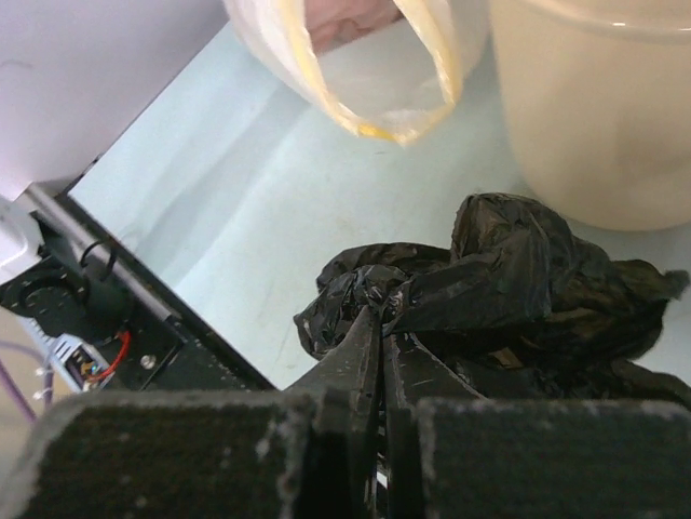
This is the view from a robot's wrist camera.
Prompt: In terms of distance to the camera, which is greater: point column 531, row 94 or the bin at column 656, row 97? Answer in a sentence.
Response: Point column 531, row 94 is further.

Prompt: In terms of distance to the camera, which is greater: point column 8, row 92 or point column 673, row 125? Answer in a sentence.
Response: Point column 8, row 92 is further.

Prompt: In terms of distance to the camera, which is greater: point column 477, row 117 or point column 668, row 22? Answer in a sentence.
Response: Point column 477, row 117 is further.

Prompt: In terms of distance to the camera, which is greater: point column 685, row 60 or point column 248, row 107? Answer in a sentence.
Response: Point column 248, row 107 is further.

